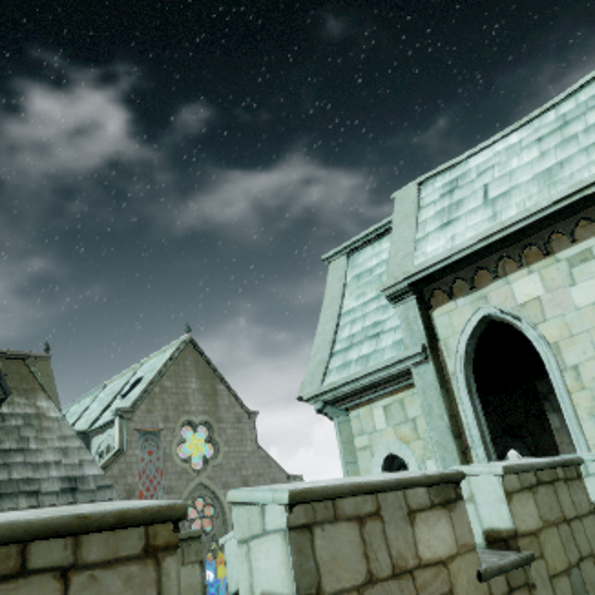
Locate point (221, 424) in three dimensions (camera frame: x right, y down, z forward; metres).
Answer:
(-5.51, 9.41, 46.30)

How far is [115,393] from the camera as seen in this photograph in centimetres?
4803

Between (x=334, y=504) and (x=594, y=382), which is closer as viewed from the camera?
(x=334, y=504)

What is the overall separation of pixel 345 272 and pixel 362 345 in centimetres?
322

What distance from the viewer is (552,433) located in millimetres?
15832

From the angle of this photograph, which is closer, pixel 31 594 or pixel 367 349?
pixel 31 594

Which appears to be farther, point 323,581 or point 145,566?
point 323,581

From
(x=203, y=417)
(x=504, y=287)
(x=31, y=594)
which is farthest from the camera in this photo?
(x=203, y=417)

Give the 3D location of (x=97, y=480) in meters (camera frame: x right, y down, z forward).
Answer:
(-6.99, 6.40, 22.27)

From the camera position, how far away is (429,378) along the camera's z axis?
12.1 m

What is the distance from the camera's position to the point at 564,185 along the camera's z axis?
10.4 metres

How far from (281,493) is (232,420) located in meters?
44.1

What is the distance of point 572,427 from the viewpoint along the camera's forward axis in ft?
33.7

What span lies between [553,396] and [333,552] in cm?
1459

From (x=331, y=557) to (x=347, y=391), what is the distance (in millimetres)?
9534

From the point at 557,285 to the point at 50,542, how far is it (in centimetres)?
999

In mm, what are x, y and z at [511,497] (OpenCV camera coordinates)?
(2208, 2006, 6052)

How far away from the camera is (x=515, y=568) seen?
5.54 meters

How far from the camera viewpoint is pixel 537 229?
1094cm

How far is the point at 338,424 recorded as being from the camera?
14.0 meters

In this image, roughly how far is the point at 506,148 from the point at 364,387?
6255mm

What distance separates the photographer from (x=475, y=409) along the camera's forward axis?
11801 mm

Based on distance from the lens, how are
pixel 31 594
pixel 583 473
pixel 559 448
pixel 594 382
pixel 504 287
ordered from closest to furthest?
pixel 31 594, pixel 583 473, pixel 594 382, pixel 504 287, pixel 559 448
